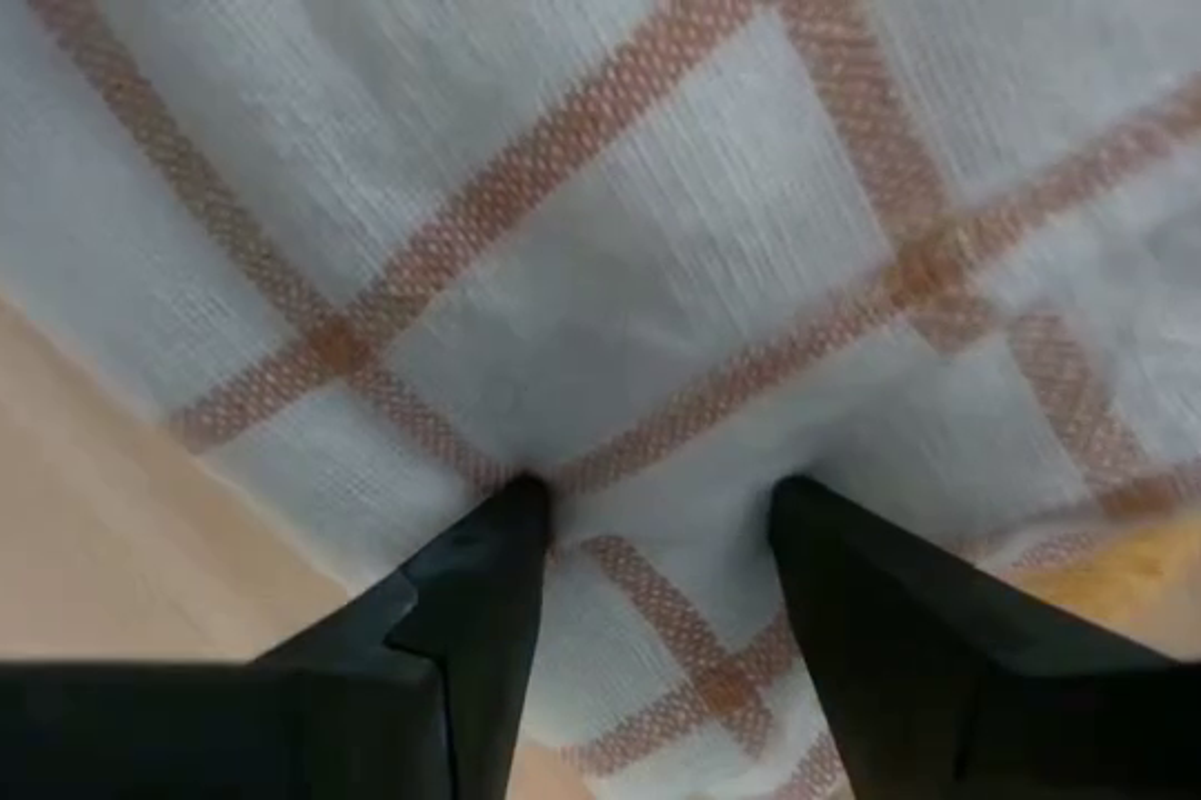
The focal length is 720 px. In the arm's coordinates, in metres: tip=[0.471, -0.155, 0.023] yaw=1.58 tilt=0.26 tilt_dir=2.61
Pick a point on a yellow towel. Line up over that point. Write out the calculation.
Yellow towel: at (1188, 554)
Spot straight below the gripper: (663, 524)
Gap right in the picture ~ 0.073 m
Gap up in the picture ~ -0.003 m
Picture right, in the arm's axes = (cos(yaw), sin(yaw)) = (cos(1.58), sin(1.58)) = (-0.009, 1.000)
Picture up, in the arm's axes = (-sin(yaw), cos(yaw)) = (-1.000, -0.009)
Move = gap right * picture right + gap up * picture up = 0.073 * (-0.009, 1.000) + (-0.003) * (-1.000, -0.009) = (0.002, 0.073) m
Target = tip + move = (0.471, -0.155) + (0.002, 0.073) = (0.473, -0.082) m
Length of the move = sqrt(0.002**2 + 0.073**2) = 0.073 m
Lined up to begin with (within 0.02 m)? 0.073 >= 0.02, so no
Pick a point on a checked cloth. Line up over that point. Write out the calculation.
Checked cloth: at (641, 454)
Spot straight below the gripper: (663, 524)
Gap right in the picture ~ -0.005 m
Gap up in the picture ~ 0.011 m
Picture right, in the arm's axes = (cos(yaw), sin(yaw)) = (cos(1.58), sin(1.58)) = (-0.009, 1.000)
Picture up, in the arm's axes = (-sin(yaw), cos(yaw)) = (-1.000, -0.009)
Move = gap right * picture right + gap up * picture up = -0.005 * (-0.009, 1.000) + 0.011 * (-1.000, -0.009) = (-0.011, -0.005) m
Target = tip + move = (0.471, -0.155) + (-0.011, -0.005) = (0.460, -0.160) m
Length of the move = sqrt((-0.011)**2 + (-0.005)**2) = 0.012 m
Lined up to begin with (within 0.02 m)? 0.012 < 0.02, so yes
